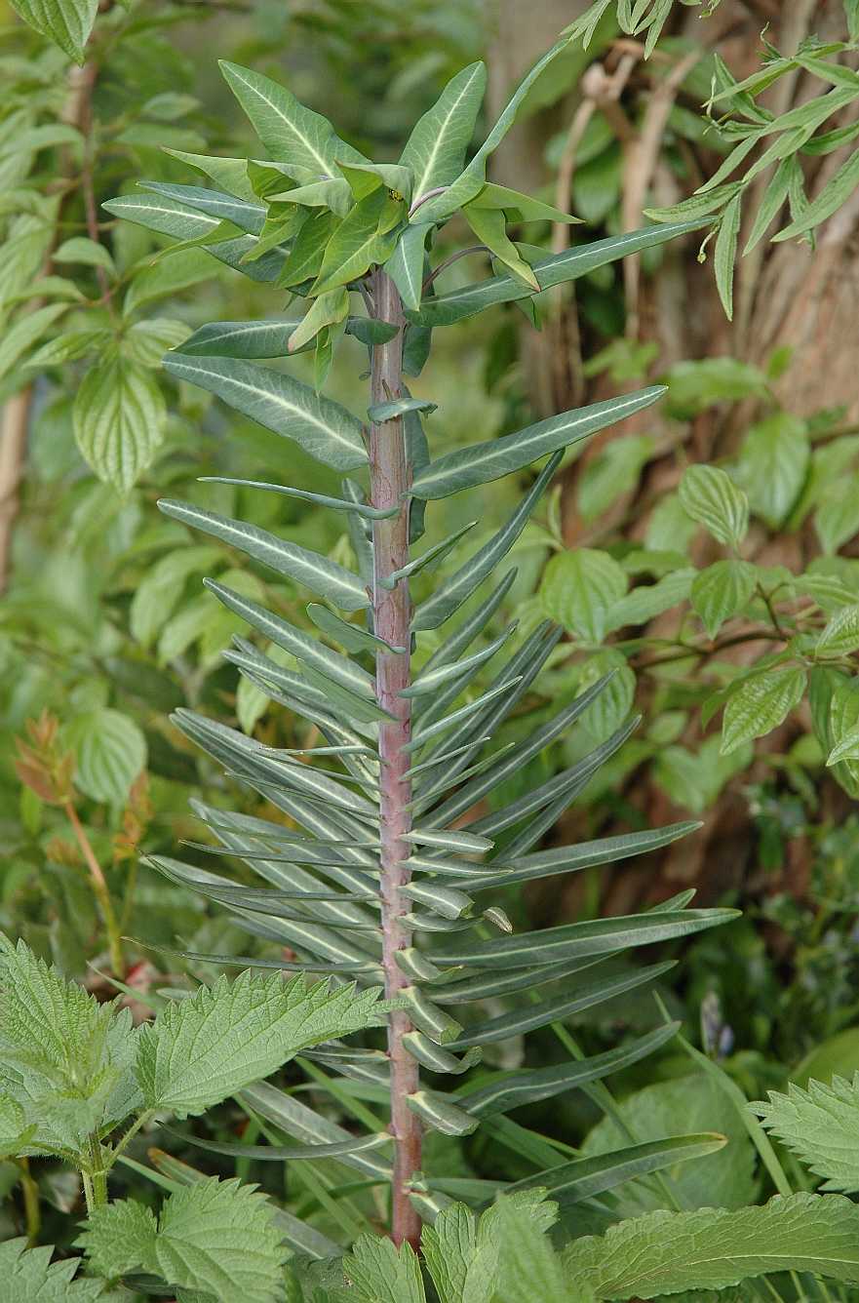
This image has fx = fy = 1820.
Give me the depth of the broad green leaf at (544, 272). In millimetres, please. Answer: 706 mm
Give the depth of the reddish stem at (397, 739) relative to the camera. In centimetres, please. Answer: 76 cm
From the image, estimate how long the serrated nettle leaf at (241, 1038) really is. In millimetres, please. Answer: 101 mm
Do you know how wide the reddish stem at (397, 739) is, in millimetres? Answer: 11 mm
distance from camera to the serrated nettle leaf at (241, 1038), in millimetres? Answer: 721 mm
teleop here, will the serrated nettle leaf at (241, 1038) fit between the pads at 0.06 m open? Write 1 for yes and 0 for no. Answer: 1
